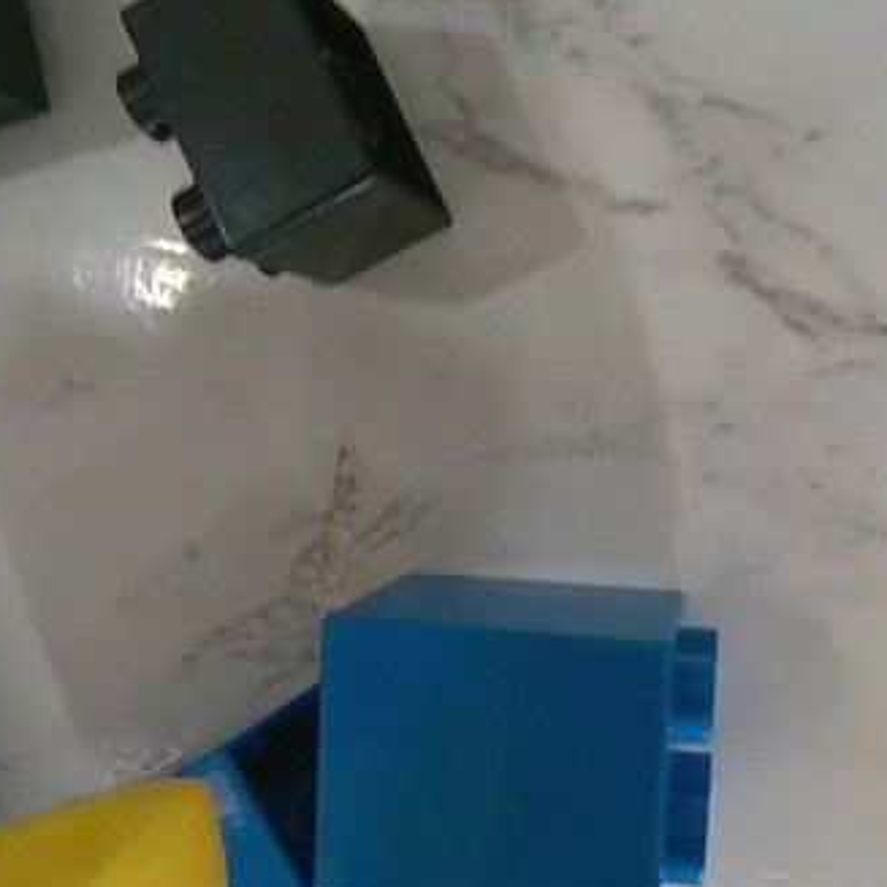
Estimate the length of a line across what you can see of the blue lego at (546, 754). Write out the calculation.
Actual size: about 4.6 cm
Edge pixels: (322, 739), (709, 765)
Size in the image = sqrt((709 - 322)^2 + (765 - 739)^2) = 388 px
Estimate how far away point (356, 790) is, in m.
0.12
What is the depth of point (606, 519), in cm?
14.3
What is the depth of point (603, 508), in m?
0.14
